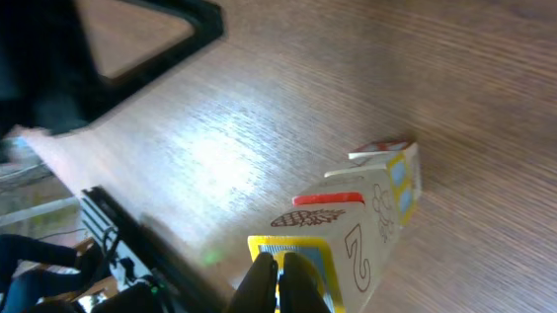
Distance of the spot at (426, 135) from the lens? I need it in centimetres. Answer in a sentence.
The spot at (426, 135) lies at roughly 18 cm from the camera.
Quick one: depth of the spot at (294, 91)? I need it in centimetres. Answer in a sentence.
In this image, the depth of the spot at (294, 91) is roughly 23 cm.
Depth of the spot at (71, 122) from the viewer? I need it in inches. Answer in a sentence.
From where the picture was taken, the spot at (71, 122) is about 5 in away.
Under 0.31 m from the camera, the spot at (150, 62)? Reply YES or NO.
YES
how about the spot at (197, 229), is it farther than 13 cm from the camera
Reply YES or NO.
YES
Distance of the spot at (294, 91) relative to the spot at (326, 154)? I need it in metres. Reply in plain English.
Straight-line distance, the spot at (326, 154) to the spot at (294, 91): 0.05 m.
